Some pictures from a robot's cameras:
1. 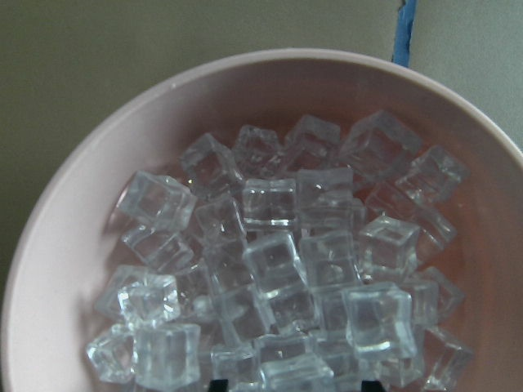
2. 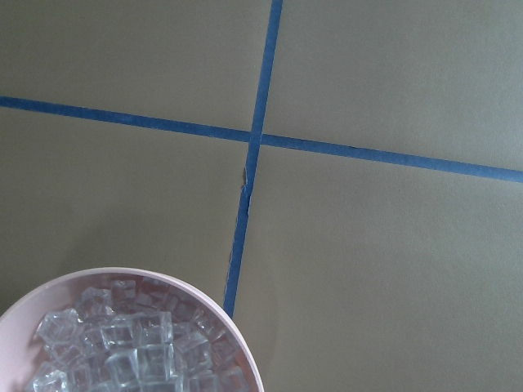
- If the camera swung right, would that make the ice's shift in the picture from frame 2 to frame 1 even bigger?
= no
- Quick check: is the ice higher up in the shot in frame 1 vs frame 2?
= yes
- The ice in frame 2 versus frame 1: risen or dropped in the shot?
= dropped
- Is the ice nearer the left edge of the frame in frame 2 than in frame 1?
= yes
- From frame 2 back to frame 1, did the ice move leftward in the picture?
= no
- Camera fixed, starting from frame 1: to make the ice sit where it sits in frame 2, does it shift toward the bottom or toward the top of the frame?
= toward the bottom
